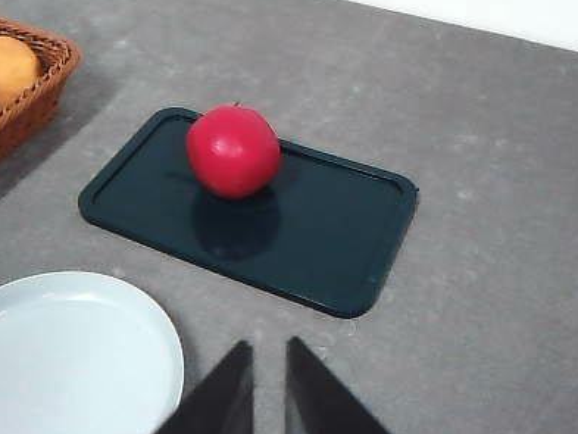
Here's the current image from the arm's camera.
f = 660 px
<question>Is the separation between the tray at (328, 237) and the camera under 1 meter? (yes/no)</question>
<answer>Yes.</answer>
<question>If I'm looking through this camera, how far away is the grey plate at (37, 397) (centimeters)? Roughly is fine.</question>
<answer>44 centimeters.</answer>
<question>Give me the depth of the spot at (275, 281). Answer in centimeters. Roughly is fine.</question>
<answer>52 centimeters.</answer>
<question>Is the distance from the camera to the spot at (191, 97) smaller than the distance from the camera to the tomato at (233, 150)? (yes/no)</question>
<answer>No.</answer>
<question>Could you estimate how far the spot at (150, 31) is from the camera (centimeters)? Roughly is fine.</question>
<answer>75 centimeters.</answer>
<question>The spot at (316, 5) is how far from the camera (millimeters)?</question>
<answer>807 millimeters.</answer>
